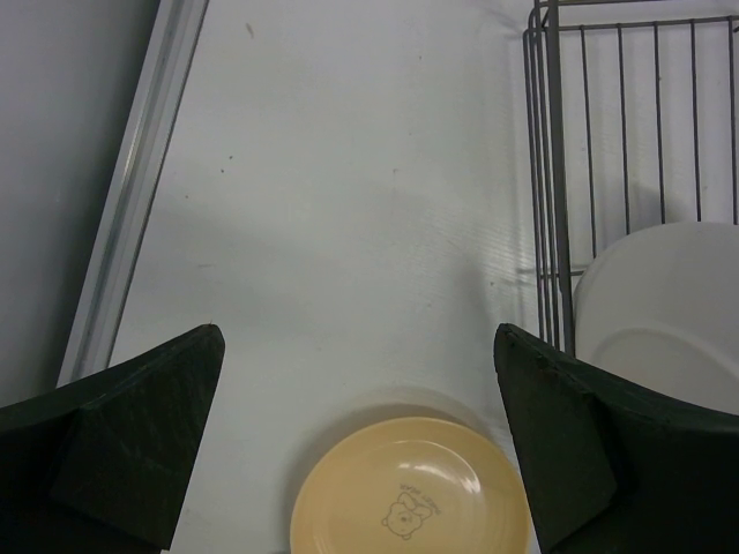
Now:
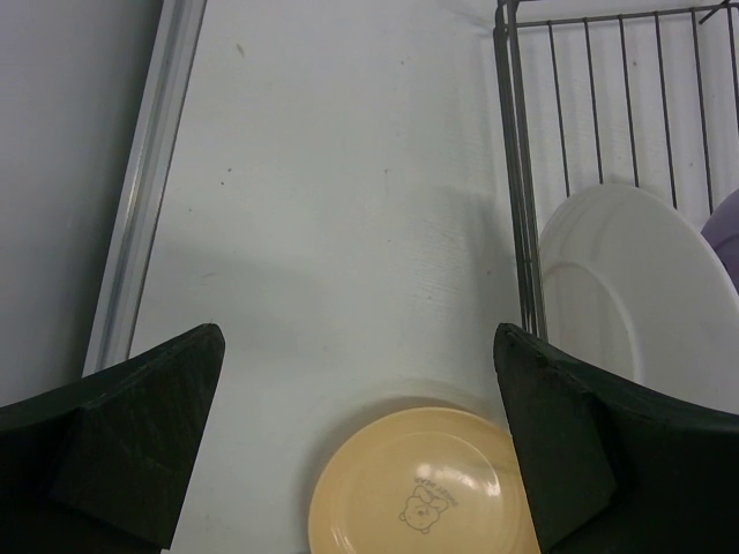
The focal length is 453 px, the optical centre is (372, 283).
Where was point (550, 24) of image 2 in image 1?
[582, 29]
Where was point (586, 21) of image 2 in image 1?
[619, 27]
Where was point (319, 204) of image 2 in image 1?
[323, 201]
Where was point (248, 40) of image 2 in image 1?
[259, 18]
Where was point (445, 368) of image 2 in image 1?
[440, 378]
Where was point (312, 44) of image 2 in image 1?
[327, 28]
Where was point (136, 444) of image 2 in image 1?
on the gripper
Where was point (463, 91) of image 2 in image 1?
[483, 92]
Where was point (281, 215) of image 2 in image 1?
[282, 209]
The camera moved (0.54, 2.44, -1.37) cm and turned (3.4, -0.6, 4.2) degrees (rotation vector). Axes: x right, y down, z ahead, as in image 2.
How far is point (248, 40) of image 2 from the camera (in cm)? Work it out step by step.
Same point in image 1: (259, 18)
Lens distortion: small
With the camera's turn undone = (259, 18) rotated by (-3.4, 0.6, -4.2) degrees = (250, 62)
Shift in y = 62 − 40 = 22 px
Pixels from centre = 62 − 283 = -221 px
Depth = (focal length × move down − pixels from centre × move ahead) ÷ shift = (453 × 2.44 − (-221) × (-1.37)) ÷ 22 = (1105.32 − 302.77) ÷ 22 = 802.55 ÷ 22 = 36.5 cm
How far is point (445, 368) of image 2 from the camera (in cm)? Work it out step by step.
Same point in image 1: (440, 378)
Lens distortion: small
With the camera's turn undone = (440, 378) rotated by (-3.4, 0.6, -4.2) degrees = (454, 401)
Shift in y = 401 − 368 = 33 px
Pixels from centre = 401 − 283 = 118 px
Depth = (focal length × move down − pixels from centre × move ahead) ÷ shift = (453 × 2.44 − 118 × (-1.37)) ÷ 33 = (1105.32 − (-161.66)) ÷ 33 = 1266.98 ÷ 33 = 38.4 cm
